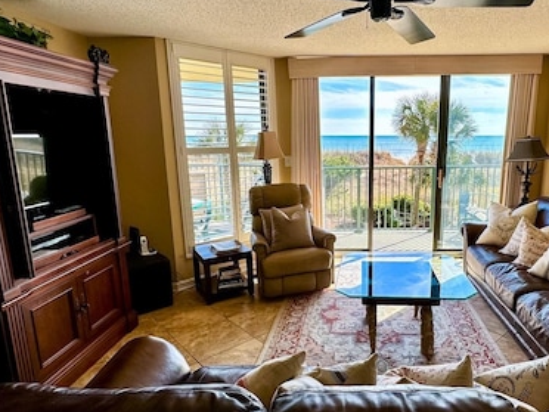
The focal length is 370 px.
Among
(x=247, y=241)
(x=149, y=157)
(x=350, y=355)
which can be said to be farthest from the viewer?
(x=247, y=241)

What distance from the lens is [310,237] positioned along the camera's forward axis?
365cm

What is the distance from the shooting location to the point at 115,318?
10.1ft

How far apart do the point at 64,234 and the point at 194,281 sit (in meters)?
1.47

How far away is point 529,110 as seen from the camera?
3.88m

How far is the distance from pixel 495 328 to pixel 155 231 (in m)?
3.18

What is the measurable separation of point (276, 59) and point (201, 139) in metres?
1.33

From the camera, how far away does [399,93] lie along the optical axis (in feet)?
14.0

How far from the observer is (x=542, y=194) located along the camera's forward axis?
400cm

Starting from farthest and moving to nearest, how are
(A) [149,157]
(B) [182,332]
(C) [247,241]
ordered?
(C) [247,241]
(A) [149,157]
(B) [182,332]

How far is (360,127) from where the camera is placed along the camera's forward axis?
4419 mm

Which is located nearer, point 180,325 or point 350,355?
point 350,355

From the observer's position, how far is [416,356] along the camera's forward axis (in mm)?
2415

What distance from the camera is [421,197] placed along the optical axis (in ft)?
15.1

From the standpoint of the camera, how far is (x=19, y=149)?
8.04 ft

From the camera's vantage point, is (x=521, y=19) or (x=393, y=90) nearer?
(x=521, y=19)

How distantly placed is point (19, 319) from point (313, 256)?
2.07 meters

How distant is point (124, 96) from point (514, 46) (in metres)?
3.79

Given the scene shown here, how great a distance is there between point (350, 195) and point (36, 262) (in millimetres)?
3374

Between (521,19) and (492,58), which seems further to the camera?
(492,58)

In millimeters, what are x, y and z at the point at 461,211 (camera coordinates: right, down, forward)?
(2445, 78, 4482)

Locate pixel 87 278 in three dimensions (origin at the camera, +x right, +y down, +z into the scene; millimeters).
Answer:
(-1201, 491, 2802)

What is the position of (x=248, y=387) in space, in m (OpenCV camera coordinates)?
(-0.07, 0.58, 1.22)
